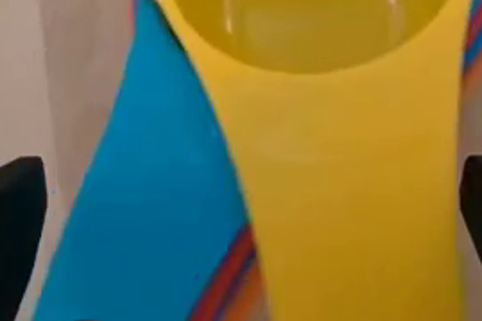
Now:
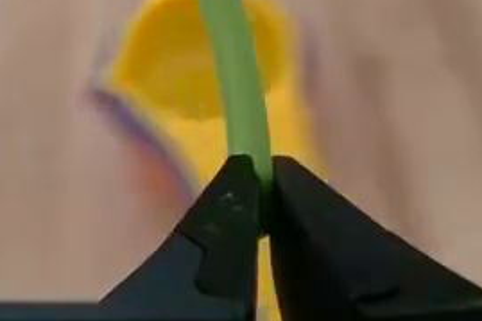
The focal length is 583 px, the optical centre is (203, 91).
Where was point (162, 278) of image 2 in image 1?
on the gripper
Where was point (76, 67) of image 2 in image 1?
out of view
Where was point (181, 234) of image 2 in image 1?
on the gripper
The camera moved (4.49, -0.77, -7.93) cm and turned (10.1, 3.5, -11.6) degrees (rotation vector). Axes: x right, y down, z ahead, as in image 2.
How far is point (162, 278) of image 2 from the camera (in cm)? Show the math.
Match in image 1: it moves with the camera, so can't triangulate
Estimated depth: about 6.3 cm
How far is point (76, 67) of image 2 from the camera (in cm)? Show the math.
Match in image 1: out of view, so can't triangulate
Estimated depth: about 29.1 cm
